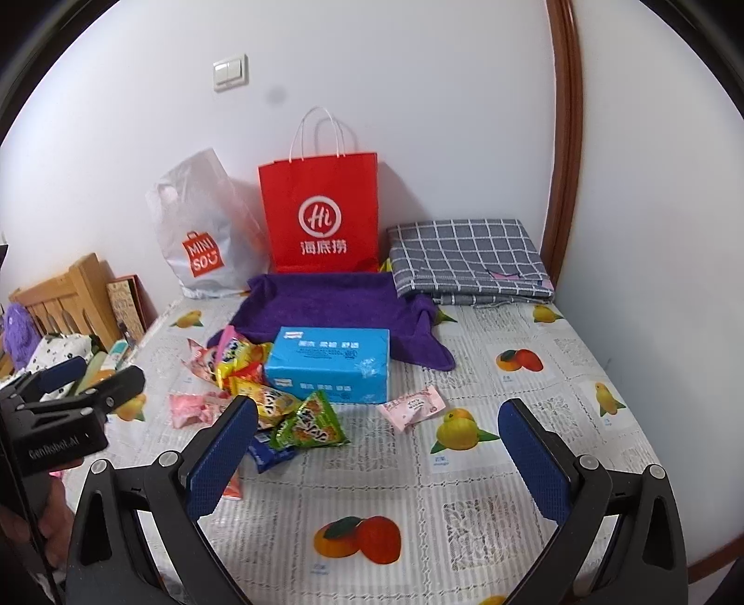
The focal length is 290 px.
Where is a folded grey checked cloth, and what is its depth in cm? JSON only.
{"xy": [465, 261], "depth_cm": 57.7}
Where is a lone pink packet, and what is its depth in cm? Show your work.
Pixel: (412, 407)
Edges: (406, 394), (419, 422)
Size in the image = √((419 − 406)² + (422 − 394)²) = 31 px
Actual size ≈ 3.8 cm
Distance = focal length × actual size ÷ size in the image = 290 × 3.8 ÷ 31 = 35.5 cm
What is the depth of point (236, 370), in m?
0.33
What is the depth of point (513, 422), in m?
0.10
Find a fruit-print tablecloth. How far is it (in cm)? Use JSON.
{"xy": [354, 503], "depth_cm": 24.5}
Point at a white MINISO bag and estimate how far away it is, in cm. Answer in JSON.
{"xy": [205, 233], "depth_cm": 48.8}
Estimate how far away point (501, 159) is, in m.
0.56
